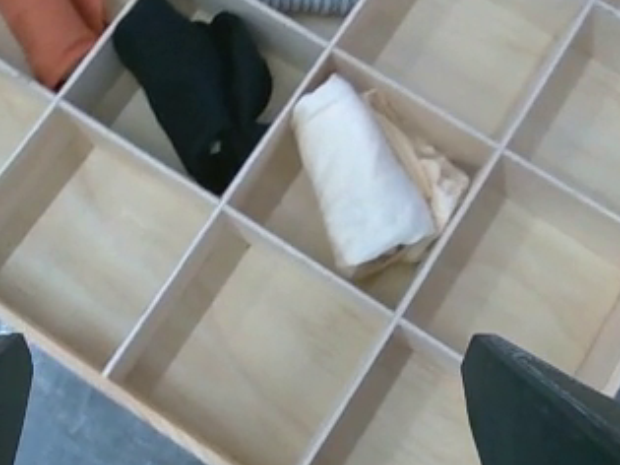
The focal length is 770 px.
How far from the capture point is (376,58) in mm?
481

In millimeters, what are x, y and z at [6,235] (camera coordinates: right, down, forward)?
(-178, 2, 439)

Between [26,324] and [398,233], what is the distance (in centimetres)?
19.8

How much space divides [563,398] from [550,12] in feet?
1.36

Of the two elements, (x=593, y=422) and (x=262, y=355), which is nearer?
(x=593, y=422)

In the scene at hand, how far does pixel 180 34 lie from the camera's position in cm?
42.3

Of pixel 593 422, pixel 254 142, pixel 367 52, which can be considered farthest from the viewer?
pixel 367 52

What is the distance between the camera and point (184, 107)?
16.40 inches

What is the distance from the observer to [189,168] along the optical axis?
1.414 ft

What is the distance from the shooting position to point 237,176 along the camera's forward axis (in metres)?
0.44

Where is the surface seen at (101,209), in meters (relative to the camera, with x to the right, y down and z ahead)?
(-0.124, -0.013, 0.449)

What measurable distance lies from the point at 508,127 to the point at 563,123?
36 millimetres

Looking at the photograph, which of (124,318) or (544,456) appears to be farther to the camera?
(124,318)

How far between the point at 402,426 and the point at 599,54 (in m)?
0.26

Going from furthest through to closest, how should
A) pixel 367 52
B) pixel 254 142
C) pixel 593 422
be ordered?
pixel 367 52 > pixel 254 142 > pixel 593 422

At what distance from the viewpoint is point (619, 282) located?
0.46m

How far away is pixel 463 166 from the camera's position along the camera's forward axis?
453 mm

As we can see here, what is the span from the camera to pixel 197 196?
41.7 cm

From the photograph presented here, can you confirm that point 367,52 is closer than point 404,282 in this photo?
No

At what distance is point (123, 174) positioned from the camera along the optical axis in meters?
0.46

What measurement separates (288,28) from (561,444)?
36.3cm

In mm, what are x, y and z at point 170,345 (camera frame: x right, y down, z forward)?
(-80, 64, 431)

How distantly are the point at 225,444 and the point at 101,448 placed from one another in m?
0.07
